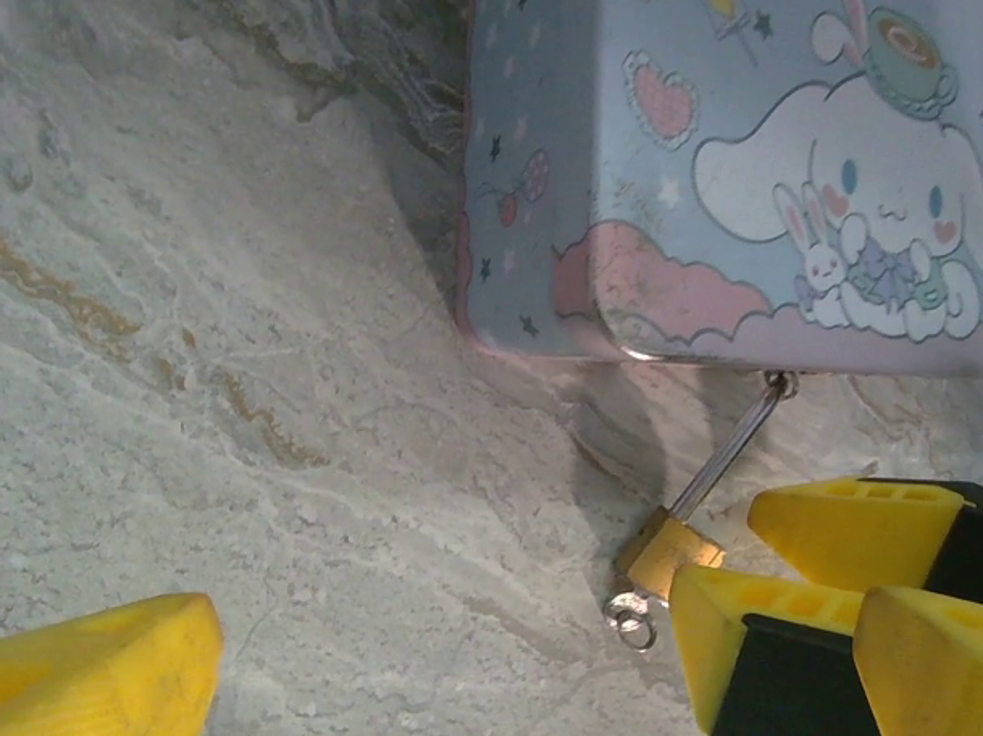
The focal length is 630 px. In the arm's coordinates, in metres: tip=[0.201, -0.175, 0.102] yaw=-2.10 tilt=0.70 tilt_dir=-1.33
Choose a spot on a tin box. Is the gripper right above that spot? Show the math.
Tin box: at (727, 162)
Spot straight below the gripper: (354, 518)
Error right in the picture ≈ 0.056 m
Error up in the picture ≈ 0.082 m
Picture right, in the arm's axes = (cos(yaw), sin(yaw)) = (cos(-2.10), sin(-2.10)) = (-0.505, -0.863)
Picture up, in the arm's axes = (-sin(yaw), cos(yaw)) = (0.863, -0.505)
Move = error right × picture right + error up × picture up = 0.056 × (-0.505, -0.863) + 0.082 × (0.863, -0.505) = (0.042, -0.090) m
New position = tip + move = (0.201, -0.175) + (0.042, -0.090) = (0.243, -0.265) m
Distance to move = √(0.042² + (-0.090)²) = 0.099 m
Lined up (within 0.02 m)? 0.099 ≥ 0.02, so no
